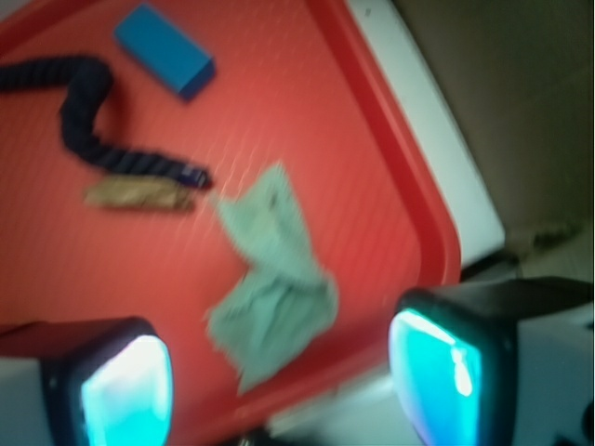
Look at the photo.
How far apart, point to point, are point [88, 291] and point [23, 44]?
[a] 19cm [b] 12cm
[a]

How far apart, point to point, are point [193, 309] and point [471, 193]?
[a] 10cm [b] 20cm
[b]

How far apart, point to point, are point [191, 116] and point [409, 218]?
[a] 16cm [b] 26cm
[a]

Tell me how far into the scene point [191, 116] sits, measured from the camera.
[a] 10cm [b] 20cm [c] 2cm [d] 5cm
[b]

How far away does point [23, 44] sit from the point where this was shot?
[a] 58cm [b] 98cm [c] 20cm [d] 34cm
[c]

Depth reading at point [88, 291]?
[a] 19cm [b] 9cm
[a]

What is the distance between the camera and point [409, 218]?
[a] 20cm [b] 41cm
[a]

